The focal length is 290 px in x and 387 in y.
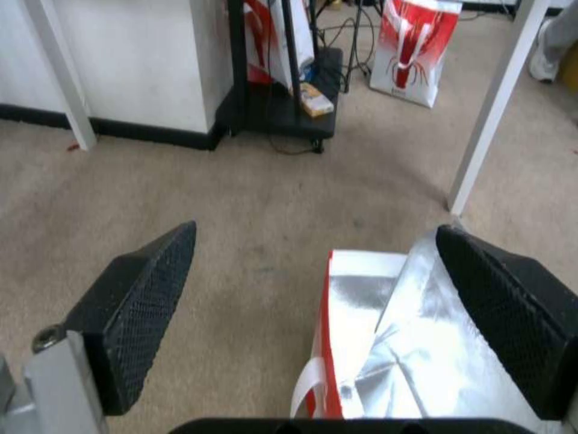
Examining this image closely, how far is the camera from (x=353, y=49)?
1331 mm

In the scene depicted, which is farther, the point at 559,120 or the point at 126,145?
the point at 559,120

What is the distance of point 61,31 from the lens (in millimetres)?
892

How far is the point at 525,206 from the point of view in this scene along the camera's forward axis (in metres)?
0.880

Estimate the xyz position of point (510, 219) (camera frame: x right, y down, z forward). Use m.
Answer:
(0.646, 0.002, 0.841)

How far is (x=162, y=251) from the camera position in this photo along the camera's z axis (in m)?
0.090

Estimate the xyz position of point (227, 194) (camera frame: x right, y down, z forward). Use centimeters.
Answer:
(-18.7, -5.4, 87.9)

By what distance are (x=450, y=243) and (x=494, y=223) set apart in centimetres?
88.7

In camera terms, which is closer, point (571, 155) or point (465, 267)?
point (465, 267)

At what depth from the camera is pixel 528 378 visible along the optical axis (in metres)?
0.078

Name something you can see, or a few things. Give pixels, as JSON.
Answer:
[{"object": "bag", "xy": [386, 338]}]

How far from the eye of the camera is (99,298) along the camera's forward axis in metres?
0.075

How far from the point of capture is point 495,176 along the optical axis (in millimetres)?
974

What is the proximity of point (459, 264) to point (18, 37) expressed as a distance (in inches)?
52.29

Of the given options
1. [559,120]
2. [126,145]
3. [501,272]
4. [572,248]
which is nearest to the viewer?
[501,272]

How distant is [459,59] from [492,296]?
195.2 centimetres

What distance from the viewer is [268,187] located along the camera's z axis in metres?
0.904

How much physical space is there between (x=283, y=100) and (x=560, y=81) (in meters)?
1.483
